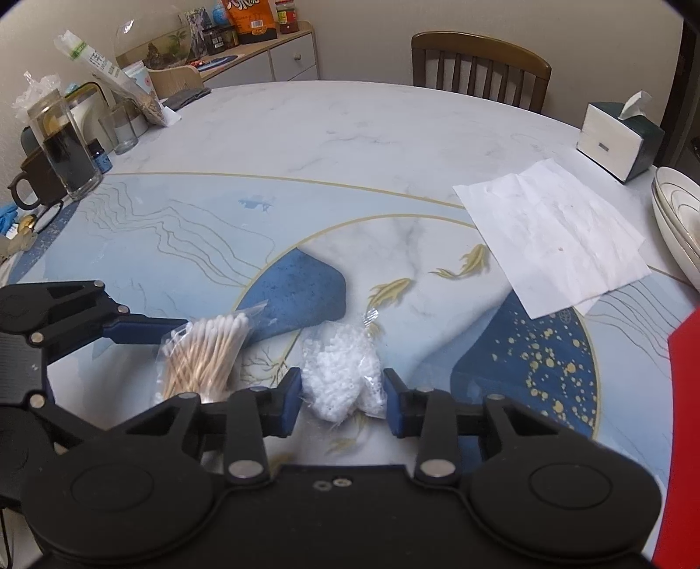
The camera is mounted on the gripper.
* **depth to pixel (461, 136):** 33 cm
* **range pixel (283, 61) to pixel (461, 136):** 79 cm
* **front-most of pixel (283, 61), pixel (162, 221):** pixel (162, 221)
